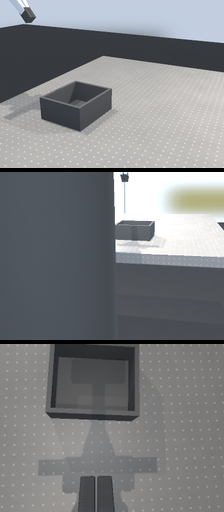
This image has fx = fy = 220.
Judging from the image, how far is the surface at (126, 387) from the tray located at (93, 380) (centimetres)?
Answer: About 4.7 cm, straight-line.
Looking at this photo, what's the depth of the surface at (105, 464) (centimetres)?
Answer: The surface at (105, 464) sits about 29.7 cm away.
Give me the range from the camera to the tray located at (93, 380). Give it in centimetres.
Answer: Depth: 30.4 cm.
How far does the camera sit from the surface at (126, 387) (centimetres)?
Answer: About 30.9 cm from the camera.
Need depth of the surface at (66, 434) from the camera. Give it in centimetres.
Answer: Estimated at 29.5 cm.
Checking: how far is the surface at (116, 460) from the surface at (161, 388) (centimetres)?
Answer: Estimated: 11.9 cm.
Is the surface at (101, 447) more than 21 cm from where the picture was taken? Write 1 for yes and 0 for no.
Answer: 1
